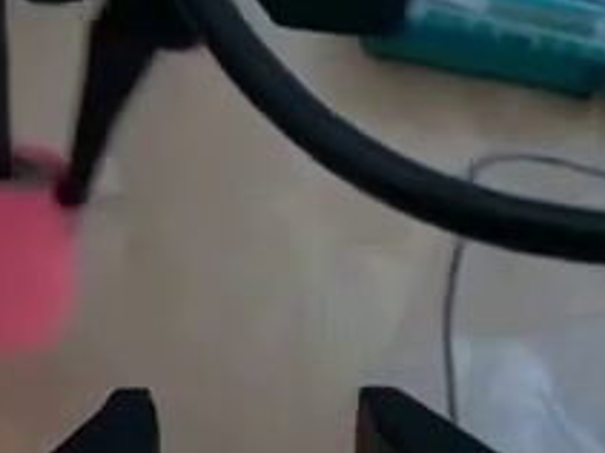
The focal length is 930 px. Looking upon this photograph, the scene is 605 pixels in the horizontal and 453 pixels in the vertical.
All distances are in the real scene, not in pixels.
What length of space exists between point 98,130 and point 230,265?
130mm

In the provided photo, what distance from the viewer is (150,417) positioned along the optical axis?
9.2cm

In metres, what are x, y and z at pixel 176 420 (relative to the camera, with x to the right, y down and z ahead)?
(-0.045, 0.067, 0.318)

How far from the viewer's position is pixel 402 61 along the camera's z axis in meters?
0.518

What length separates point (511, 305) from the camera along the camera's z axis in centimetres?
41.5

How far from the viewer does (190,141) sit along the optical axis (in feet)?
1.372

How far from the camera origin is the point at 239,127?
43.5cm

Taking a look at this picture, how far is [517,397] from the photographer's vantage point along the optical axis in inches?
14.94

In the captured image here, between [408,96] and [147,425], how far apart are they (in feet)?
1.387

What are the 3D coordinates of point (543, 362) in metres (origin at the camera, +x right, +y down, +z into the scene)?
(0.097, 0.057, 0.398)

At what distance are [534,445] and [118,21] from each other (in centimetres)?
23.2

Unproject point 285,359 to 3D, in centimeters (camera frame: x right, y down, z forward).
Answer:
(-0.8, 5.1, 35.2)

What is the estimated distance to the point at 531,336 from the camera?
40.6 centimetres

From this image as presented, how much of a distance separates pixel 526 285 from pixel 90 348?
0.661 ft

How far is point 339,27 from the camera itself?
0.234 m

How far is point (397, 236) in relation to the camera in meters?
0.420
